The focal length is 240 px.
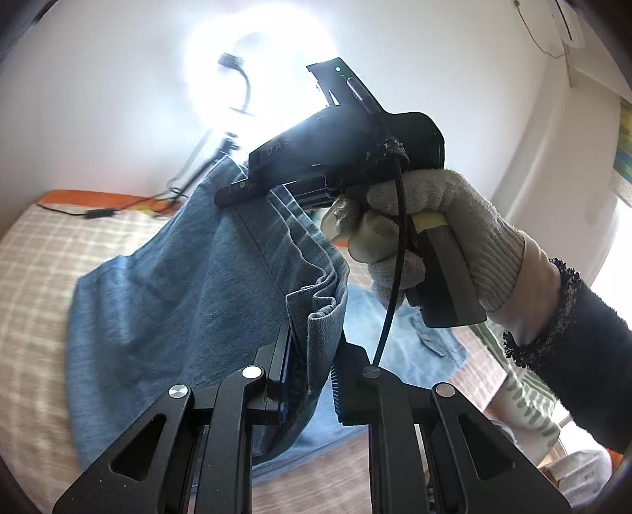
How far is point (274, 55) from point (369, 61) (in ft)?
0.94

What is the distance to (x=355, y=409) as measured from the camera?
6.2 centimetres

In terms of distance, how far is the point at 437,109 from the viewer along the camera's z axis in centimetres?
65.6

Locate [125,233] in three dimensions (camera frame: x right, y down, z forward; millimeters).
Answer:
(-328, -50, 335)

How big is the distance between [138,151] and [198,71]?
0.22 m

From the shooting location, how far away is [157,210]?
1.521 ft

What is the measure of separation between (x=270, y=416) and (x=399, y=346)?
16.72 inches

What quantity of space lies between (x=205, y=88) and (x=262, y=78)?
0.410 feet

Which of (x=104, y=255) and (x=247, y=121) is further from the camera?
(x=247, y=121)

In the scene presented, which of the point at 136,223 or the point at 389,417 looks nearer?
the point at 389,417

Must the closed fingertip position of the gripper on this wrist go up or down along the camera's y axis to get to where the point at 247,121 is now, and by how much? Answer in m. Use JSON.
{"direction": "up", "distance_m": 0.343}

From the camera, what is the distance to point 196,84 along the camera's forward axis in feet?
1.22

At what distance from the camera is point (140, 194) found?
0.47m

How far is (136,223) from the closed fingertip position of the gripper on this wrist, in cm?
42.1

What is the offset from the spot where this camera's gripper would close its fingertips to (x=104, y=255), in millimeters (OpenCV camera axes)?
(-320, -45, 145)

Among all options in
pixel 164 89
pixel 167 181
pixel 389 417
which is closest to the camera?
pixel 389 417

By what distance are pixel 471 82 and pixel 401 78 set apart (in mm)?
387

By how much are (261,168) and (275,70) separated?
1.429 feet

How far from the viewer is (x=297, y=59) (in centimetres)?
38.5

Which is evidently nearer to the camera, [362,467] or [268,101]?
[362,467]

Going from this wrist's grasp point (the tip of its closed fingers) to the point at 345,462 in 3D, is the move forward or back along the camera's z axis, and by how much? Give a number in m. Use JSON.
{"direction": "forward", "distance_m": 0.076}

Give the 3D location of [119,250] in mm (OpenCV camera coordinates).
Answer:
(-308, -20, 300)

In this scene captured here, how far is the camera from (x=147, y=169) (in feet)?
1.45

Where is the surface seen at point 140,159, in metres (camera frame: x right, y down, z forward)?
(-0.392, -0.234, 0.418)

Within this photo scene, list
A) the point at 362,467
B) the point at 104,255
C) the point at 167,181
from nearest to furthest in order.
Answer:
the point at 362,467
the point at 104,255
the point at 167,181

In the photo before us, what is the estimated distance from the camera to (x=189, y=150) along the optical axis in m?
0.46

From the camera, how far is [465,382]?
41.4 cm
